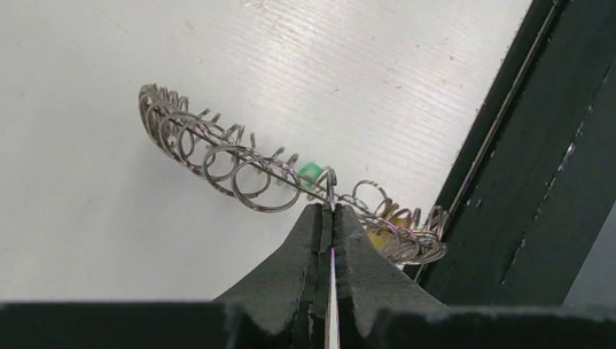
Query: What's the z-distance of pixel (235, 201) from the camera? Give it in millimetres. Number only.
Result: 375
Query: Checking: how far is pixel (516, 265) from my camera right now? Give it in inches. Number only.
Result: 16.5
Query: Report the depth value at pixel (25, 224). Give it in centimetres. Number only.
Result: 35.7
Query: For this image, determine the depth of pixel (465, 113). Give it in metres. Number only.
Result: 0.390
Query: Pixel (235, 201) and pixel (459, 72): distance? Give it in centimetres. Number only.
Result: 20.0
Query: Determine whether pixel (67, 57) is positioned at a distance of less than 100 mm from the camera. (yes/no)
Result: no
